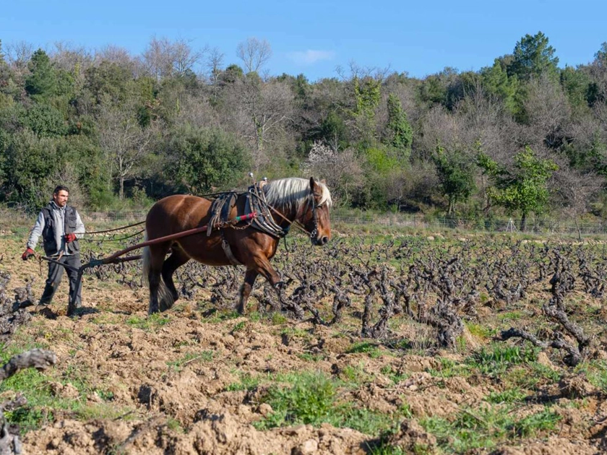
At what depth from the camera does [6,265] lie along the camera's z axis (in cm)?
2006

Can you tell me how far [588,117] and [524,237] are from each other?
25127 mm

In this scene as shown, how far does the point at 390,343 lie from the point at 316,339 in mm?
746

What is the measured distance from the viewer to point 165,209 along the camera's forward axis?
10772 millimetres

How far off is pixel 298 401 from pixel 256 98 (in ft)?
189

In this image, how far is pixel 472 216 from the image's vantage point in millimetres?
44829

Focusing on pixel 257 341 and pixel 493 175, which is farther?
pixel 493 175

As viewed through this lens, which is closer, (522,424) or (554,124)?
(522,424)

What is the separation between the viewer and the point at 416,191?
172ft

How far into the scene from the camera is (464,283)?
15.0 metres

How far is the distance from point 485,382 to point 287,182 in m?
4.85

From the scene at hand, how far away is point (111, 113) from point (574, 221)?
31989mm

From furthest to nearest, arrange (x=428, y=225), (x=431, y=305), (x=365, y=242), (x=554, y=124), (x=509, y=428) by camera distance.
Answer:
1. (x=554, y=124)
2. (x=428, y=225)
3. (x=365, y=242)
4. (x=431, y=305)
5. (x=509, y=428)

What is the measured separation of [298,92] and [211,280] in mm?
53978

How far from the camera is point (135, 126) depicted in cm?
5294

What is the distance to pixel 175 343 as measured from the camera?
7.47m

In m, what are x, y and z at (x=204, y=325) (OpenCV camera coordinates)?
(-1.10, 1.10, 8.49)

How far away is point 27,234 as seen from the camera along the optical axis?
106 feet

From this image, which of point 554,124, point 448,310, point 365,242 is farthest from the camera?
point 554,124

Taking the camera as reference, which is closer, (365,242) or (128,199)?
(365,242)

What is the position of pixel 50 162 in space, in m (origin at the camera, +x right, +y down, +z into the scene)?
(-14.77, -3.77, 44.21)

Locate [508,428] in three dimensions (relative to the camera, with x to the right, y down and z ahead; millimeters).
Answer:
(1323, 1300, 4909)

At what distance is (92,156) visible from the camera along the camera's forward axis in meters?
46.6
